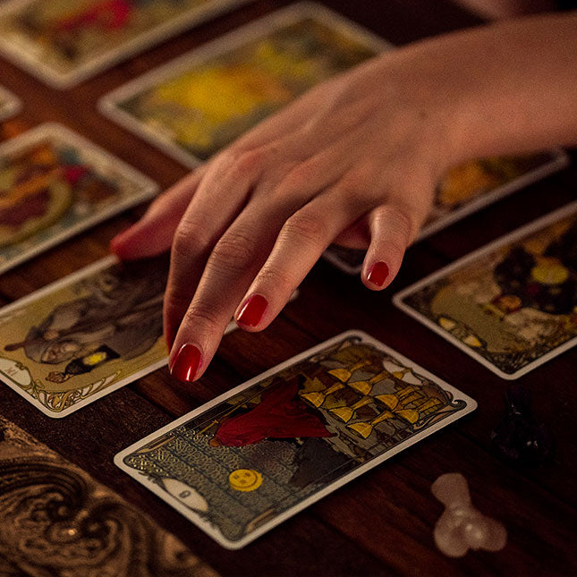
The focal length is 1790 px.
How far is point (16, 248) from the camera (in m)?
0.775
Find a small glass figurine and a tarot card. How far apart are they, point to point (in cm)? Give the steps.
Small glass figurine: pixel (462, 521), depth ≈ 63.9 cm
Tarot card: pixel (291, 435), depth ≈ 67.9 cm
Offset in the image plane ≈ 6.6 cm
Depth offset = 67.9 - 63.9 = 4.0 cm
Total distance = √(offset in the image plane² + depth offset²) = √(6.6² + 4.0²) = 7.7 cm
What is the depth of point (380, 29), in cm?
91.6
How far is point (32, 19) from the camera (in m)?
0.925
